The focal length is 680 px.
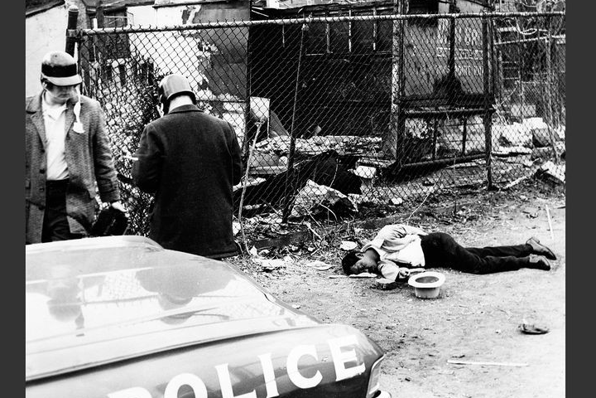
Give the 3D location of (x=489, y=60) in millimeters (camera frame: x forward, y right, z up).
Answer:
(10030, 2817, 2038)

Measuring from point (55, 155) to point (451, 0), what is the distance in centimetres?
682

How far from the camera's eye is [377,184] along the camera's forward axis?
8.84 meters

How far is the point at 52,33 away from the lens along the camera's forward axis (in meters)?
8.80

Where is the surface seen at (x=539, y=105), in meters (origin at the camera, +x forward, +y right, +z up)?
(11.39, 4.03, 1.55)

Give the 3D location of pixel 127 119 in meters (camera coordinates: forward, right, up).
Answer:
(6.37, -1.60, 0.74)

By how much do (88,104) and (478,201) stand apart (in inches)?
239

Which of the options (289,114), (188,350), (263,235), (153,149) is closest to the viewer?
(188,350)

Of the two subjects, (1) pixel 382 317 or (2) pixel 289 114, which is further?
(2) pixel 289 114

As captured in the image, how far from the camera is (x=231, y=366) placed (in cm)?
187

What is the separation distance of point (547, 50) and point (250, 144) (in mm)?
5156

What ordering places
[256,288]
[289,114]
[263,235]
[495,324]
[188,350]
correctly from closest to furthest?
1. [188,350]
2. [256,288]
3. [495,324]
4. [263,235]
5. [289,114]

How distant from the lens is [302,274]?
6766mm

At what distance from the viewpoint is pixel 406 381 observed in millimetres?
4383

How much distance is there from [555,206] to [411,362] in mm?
5392

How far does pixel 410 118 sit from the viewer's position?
8753 mm

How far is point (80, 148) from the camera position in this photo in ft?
14.5

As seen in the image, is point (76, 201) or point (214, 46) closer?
point (76, 201)

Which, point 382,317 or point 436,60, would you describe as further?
point 436,60

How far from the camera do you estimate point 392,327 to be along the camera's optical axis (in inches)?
212

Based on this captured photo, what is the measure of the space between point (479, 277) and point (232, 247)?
10.1ft

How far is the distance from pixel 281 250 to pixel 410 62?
129 inches

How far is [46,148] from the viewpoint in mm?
4324
